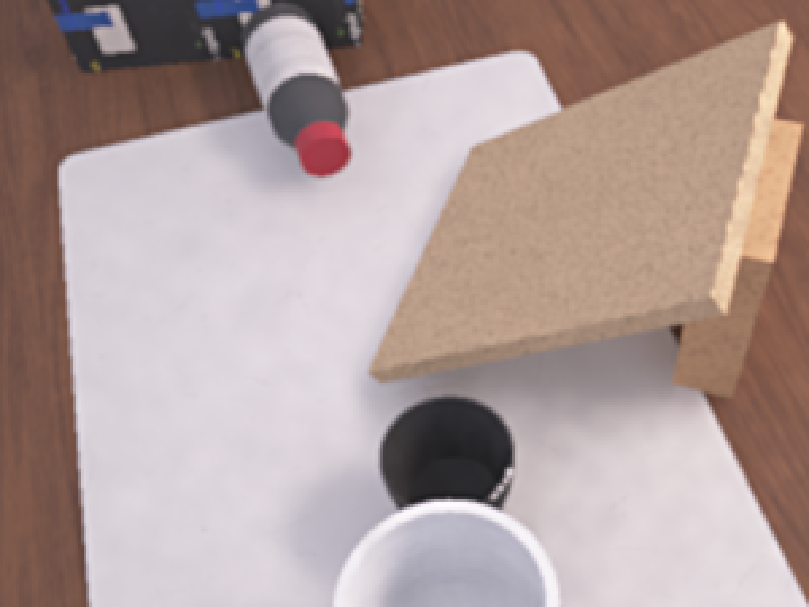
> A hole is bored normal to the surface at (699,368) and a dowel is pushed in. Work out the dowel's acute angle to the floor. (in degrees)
Roughly 0°
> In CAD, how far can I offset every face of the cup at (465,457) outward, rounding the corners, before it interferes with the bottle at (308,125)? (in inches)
Roughly 7.4 inches
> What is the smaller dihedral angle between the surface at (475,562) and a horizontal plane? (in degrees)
Roughly 87°
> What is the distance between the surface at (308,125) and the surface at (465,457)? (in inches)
Roughly 8.6 inches
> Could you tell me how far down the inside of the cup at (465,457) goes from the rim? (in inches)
Roughly 1.7 inches
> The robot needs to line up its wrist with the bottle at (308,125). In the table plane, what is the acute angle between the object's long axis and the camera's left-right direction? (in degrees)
Roughly 73°
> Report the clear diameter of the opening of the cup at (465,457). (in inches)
Roughly 2.2 inches
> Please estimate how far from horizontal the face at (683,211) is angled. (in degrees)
Roughly 37°
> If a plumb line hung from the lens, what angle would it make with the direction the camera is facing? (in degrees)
Roughly 38°
